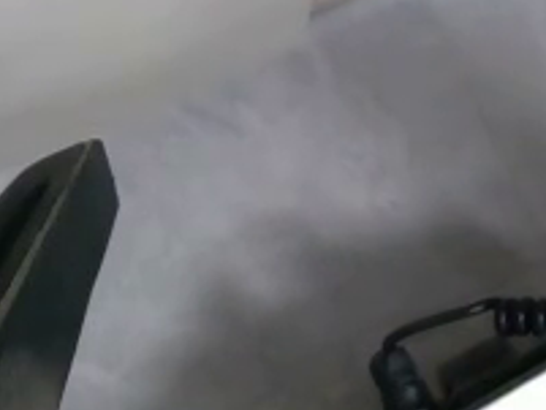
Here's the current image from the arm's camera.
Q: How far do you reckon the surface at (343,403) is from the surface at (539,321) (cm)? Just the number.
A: 24.2
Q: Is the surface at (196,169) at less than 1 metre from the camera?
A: Yes.
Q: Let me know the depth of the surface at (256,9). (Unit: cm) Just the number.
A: 51.8
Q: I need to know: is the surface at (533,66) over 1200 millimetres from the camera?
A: No.
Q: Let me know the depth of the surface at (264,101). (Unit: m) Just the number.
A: 0.699
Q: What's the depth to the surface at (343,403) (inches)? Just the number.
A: 26.7
